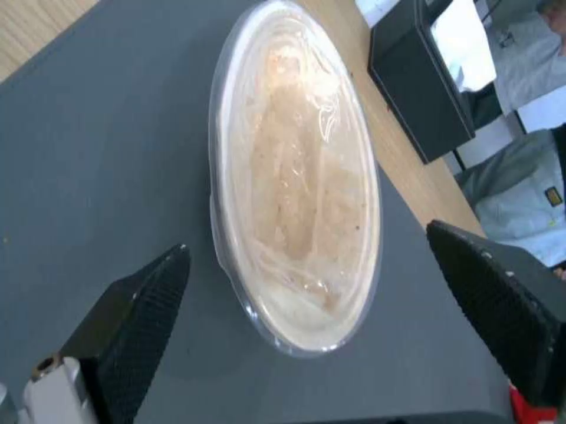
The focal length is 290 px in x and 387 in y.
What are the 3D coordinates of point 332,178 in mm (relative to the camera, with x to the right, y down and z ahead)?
(42, -27, 243)

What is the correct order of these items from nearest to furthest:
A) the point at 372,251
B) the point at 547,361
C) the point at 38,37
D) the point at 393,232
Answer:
the point at 547,361, the point at 38,37, the point at 372,251, the point at 393,232

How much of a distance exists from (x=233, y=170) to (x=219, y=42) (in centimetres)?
15.1

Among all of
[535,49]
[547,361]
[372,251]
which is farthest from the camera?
[535,49]

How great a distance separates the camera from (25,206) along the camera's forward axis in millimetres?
137

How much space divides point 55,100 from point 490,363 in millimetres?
675

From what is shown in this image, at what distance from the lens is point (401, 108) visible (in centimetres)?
49.0

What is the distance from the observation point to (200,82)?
0.23 metres

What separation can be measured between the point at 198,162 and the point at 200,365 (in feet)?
0.34

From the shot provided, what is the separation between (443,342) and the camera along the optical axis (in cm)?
41.1

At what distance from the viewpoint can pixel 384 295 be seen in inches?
13.22

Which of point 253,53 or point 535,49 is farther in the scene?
point 535,49

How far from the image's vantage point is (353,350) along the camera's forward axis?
10.78 inches

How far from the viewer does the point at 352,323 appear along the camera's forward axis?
0.18 m

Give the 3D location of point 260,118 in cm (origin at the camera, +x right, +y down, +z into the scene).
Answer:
(-1.6, -5.7, 21.4)

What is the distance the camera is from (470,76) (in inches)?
18.89

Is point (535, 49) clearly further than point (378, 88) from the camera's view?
Yes

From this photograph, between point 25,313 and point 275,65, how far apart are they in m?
0.19

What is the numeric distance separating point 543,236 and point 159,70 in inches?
50.64

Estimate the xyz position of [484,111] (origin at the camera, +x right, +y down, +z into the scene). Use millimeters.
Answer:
(774, -315, 1090)

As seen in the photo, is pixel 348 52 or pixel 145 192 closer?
pixel 145 192

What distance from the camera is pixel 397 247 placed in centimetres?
39.4

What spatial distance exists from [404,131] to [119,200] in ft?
1.60
